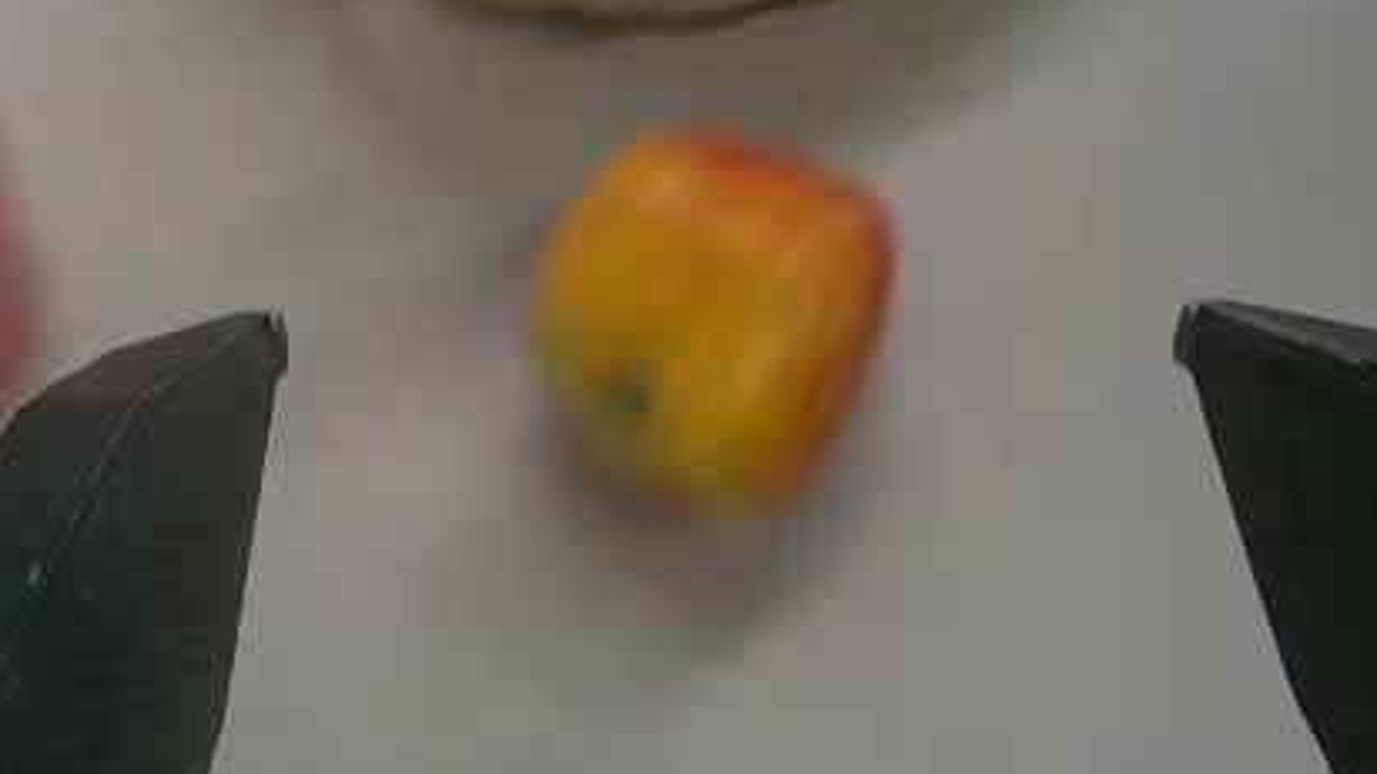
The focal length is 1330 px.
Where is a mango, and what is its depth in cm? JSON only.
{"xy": [711, 313], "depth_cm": 17.5}
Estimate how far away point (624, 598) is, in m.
0.195
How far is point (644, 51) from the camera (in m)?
0.261
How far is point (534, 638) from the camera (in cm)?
19.1
